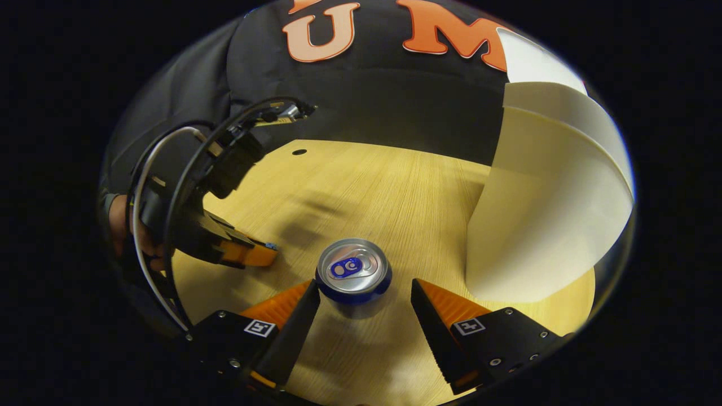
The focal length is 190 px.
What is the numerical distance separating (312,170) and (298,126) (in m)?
0.35

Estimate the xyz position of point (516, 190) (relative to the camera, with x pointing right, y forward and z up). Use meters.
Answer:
(0.154, 0.130, 0.019)

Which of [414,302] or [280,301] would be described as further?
[414,302]

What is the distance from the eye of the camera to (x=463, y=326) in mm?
61

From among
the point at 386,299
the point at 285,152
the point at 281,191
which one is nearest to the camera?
the point at 386,299

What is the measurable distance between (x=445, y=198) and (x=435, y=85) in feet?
1.25

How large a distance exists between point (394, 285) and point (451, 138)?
0.53 metres

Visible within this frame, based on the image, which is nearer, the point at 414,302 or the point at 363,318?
the point at 414,302

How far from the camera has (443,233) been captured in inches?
12.41

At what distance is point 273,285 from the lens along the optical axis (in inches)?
9.25

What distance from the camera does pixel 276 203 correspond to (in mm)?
401

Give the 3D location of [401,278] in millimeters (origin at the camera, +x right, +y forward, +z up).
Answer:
(59, 249, -120)

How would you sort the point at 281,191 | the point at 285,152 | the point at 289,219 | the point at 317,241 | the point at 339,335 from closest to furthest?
the point at 339,335, the point at 317,241, the point at 289,219, the point at 281,191, the point at 285,152

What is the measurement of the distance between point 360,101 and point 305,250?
543mm

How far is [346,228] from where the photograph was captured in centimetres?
33.5

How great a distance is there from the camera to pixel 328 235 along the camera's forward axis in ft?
1.05

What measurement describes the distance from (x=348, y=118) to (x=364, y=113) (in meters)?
0.07

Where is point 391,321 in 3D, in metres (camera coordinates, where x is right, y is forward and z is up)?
(0.038, 0.193, -0.170)

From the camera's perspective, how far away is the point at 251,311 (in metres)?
0.08

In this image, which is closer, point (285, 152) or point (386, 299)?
point (386, 299)

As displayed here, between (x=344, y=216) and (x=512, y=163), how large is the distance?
30.7cm

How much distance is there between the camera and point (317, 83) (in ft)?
1.59

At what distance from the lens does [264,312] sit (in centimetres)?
8.5
